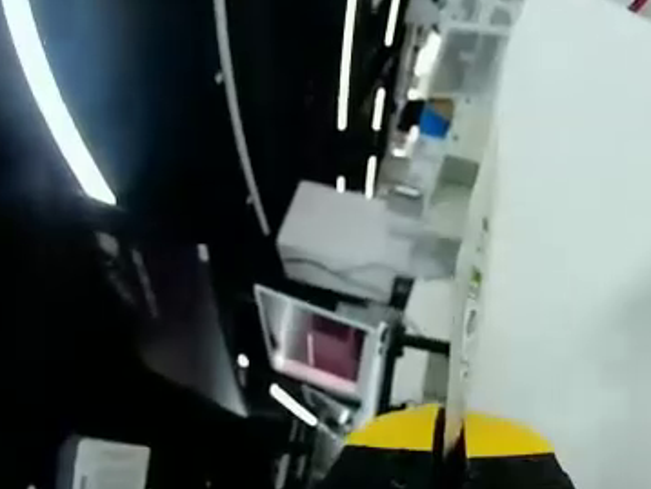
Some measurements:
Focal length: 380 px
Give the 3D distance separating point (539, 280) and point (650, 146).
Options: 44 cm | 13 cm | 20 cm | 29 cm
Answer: 20 cm
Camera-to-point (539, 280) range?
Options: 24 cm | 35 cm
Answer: 35 cm
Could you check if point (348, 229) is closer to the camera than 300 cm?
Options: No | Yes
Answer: No
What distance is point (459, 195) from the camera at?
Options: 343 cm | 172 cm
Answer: 343 cm
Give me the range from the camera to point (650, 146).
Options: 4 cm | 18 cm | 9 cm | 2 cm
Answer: 18 cm
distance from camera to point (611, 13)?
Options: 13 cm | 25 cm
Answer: 25 cm
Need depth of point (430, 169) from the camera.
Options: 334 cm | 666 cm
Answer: 334 cm
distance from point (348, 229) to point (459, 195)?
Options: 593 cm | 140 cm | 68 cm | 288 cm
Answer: 140 cm
